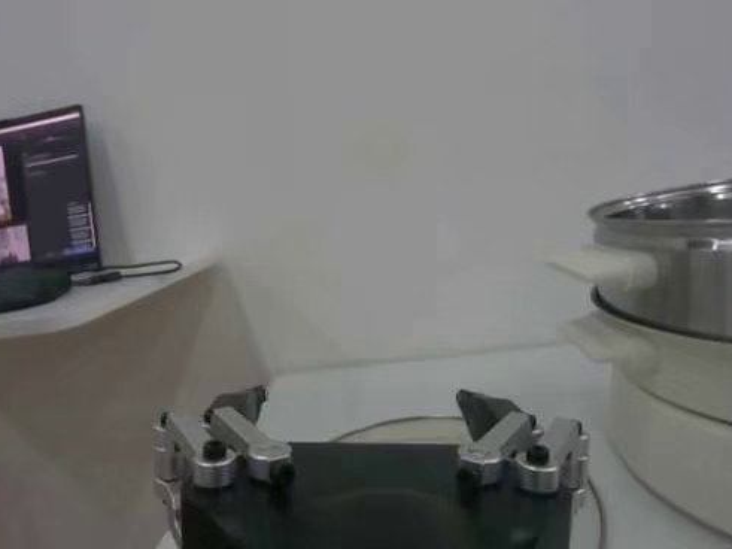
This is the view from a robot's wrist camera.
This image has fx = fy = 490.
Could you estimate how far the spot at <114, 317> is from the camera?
811 mm.
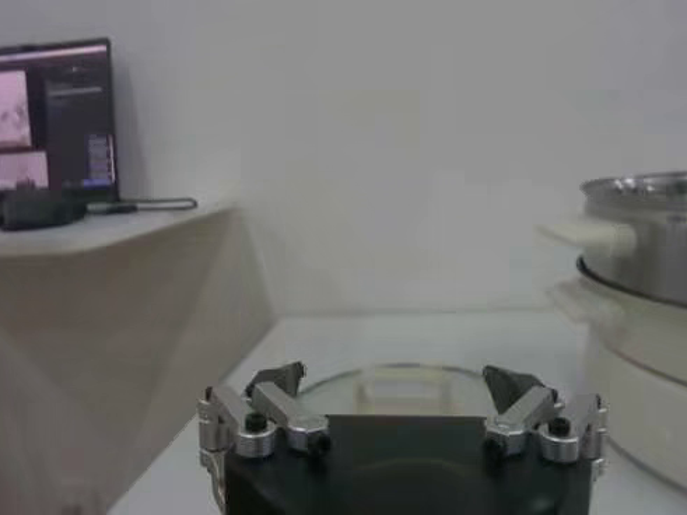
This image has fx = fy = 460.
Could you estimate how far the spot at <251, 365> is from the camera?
625 mm.
